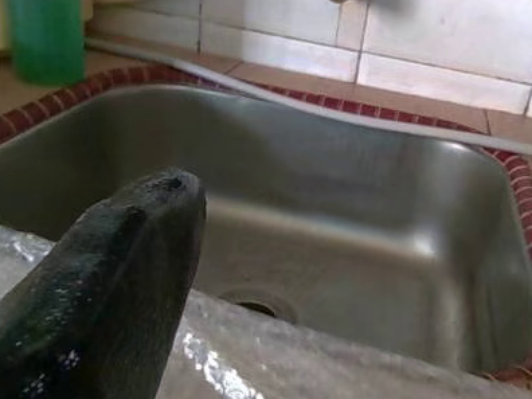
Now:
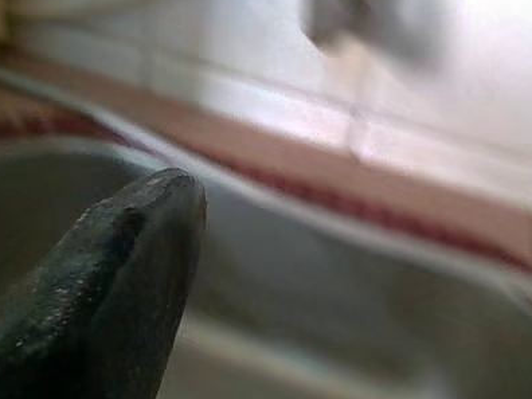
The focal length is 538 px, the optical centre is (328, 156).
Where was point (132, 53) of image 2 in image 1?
[190, 25]
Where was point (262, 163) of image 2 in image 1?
[297, 90]
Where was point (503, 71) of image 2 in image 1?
[455, 14]
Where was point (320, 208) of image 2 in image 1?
[342, 112]
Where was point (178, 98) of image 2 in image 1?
[225, 56]
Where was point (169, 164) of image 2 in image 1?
[235, 93]
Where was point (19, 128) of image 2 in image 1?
[128, 75]
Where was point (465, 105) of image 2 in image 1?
[432, 40]
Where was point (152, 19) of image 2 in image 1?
out of view
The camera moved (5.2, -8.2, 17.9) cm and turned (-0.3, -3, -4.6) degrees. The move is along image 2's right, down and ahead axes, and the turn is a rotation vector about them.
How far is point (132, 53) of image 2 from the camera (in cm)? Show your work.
In image 1: (190, 25)
Lens distortion: small
With the camera's turn undone = (190, 25) rotated by (0.3, 3, 4.6) degrees = (230, 14)
Parallax in x = 230 - 132 = 98 px
Pixels from centre = 230 - 328 = -98 px
Depth = (focal length * move right - pixels from centre * move ahead) / parallax = (538 * 5.2 - (-98) * 17.9) / 98 = (2797.6 - (-1754.2)) / 98 = 4551.8 / 98 = 46.4 cm
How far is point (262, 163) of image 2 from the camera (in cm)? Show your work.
In image 1: (297, 90)
Lens distortion: small
With the camera's turn undone = (297, 90) rotated by (0.3, 3, 4.6) degrees = (331, 86)
Parallax in y = 86 - 163 = -77 px
Pixels from centre = 86 - 156 = -70 px
Depth = (focal length * move down - pixels from centre * move ahead) / parallax = (538 * (-8.2) - (-70) * 17.9) / (-77) = (-4411.6 - (-1253)) / (-77) = -3158.6 / (-77) = 41.0 cm
